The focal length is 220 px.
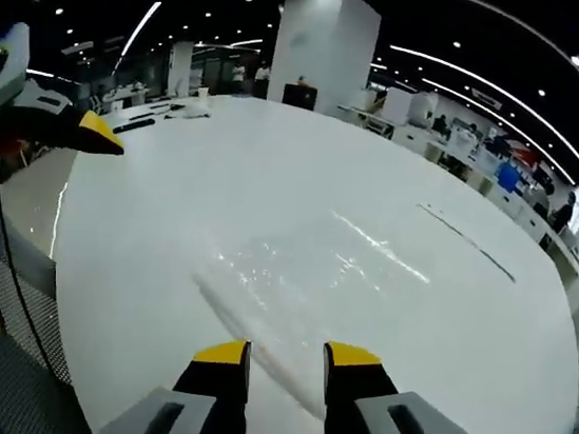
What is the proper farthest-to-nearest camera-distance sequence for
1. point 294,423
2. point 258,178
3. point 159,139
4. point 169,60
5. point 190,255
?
point 169,60 > point 159,139 > point 258,178 > point 190,255 > point 294,423

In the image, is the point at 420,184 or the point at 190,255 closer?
the point at 190,255

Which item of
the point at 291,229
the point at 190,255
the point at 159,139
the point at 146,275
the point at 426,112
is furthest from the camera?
the point at 426,112

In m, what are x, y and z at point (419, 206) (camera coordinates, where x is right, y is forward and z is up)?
(0.273, 0.413, 0.026)

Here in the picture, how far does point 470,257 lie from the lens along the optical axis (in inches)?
11.78

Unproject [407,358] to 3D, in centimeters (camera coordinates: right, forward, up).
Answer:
(10.8, 14.9, -12.4)

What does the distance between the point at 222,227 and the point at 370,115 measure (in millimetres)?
2389

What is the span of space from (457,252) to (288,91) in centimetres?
263.8

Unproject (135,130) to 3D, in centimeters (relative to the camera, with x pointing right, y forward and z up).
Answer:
(-51.4, 57.9, 30.8)

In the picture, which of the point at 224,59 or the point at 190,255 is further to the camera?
the point at 224,59

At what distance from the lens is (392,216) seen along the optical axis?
0.351 m

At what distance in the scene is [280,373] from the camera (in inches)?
5.20

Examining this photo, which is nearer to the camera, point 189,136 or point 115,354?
point 115,354

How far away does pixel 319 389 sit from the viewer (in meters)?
0.125

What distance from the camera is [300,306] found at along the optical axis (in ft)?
0.609

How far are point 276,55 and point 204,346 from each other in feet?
10.800

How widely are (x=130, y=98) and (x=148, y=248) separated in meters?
4.915

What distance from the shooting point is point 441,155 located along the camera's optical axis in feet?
12.115

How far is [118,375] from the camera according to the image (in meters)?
0.095

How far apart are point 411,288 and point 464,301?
0.095 m

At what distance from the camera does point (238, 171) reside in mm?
385

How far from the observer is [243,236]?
0.812ft

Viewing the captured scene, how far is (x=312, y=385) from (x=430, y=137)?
8.615 feet
